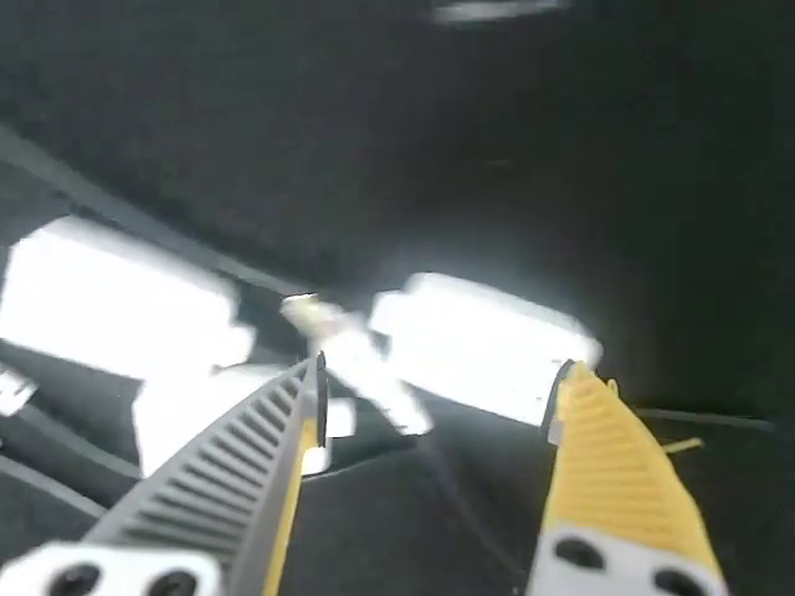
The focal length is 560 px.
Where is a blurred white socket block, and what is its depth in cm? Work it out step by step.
Pixel: (478, 349)
Endpoints: (460, 402), (500, 291)
Size in pixels = sqrt((500 - 460)^2 + (402 - 291)^2) = 118 px
True size: about 3.4 cm
Distance from the camera = focal length * true size / size in pixels = 560 * 3.4 / 118 = 16.1 cm
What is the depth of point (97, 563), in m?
0.070
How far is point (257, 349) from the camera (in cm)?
15.3
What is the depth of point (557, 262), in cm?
14.7
